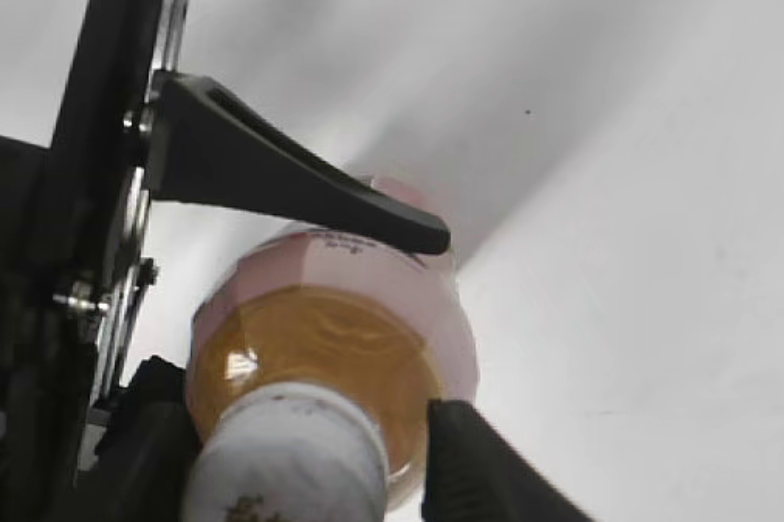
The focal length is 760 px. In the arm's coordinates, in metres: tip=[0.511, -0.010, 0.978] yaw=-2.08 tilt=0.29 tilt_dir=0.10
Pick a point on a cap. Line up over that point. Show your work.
Cap: pixel (281, 505)
Going straight down, the gripper lands at: (309, 462)
Error right in the picture ≈ 0.001 m
Error up in the picture ≈ 0.005 m (measured parallel to the ground, though from here the point appears below the landing spot)
Picture right, in the arm's axes = (cos(yaw), sin(yaw)) = (cos(-2.08), sin(-2.08)) = (-0.487, -0.873)
Picture up, in the arm's axes = (-sin(yaw), cos(yaw)) = (0.873, -0.487)
Move = error right × picture right + error up × picture up = 0.001 × (-0.487, -0.873) + 0.005 × (0.873, -0.487) = (0.004, -0.003) m
Target = tip + move = (0.511, -0.010) + (0.004, -0.003) = (0.515, -0.013) m
Distance to move = √(0.004² + (-0.003)²) = 0.005 m
Lined up before moving (within 0.02 m)? 0.005 < 0.02, so yes
